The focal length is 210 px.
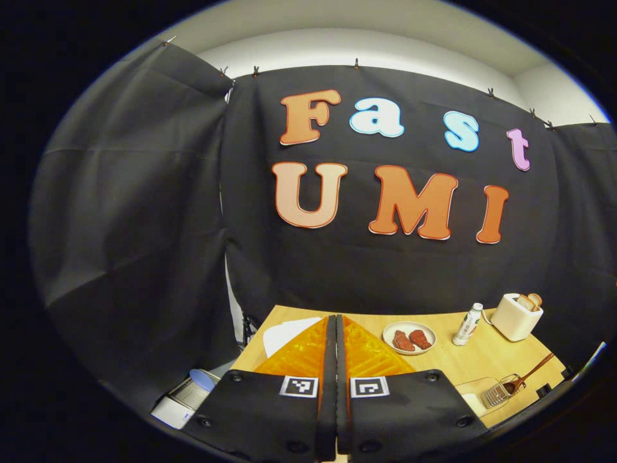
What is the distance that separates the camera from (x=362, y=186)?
29.20 inches

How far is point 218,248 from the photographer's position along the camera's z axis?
91.8cm

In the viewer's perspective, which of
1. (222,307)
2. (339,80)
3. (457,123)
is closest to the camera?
(457,123)

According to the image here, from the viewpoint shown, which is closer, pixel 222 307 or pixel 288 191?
pixel 288 191

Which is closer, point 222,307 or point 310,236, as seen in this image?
point 310,236

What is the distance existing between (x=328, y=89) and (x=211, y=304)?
1259 mm

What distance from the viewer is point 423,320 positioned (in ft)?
2.083

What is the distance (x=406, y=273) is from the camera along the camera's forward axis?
756mm

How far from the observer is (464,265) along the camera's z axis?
2.216ft

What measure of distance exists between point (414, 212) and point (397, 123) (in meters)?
0.419

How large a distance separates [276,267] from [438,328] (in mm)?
749

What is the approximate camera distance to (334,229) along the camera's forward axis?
0.803 m

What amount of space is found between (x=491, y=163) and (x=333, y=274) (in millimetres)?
891

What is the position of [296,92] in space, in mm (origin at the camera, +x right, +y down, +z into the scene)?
(-81, -711, 736)

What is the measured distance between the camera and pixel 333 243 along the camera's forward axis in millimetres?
815

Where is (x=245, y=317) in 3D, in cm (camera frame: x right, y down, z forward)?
(-38.7, 57.4, 108.6)

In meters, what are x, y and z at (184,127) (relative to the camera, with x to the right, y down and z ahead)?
(-0.528, -0.473, 0.625)

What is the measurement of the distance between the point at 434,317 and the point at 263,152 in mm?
1077

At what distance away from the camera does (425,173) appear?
666mm

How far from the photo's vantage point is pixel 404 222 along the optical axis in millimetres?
722

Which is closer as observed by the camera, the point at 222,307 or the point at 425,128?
the point at 425,128

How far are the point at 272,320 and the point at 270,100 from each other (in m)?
1.056

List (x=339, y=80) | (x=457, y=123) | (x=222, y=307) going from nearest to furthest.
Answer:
(x=457, y=123) < (x=339, y=80) < (x=222, y=307)
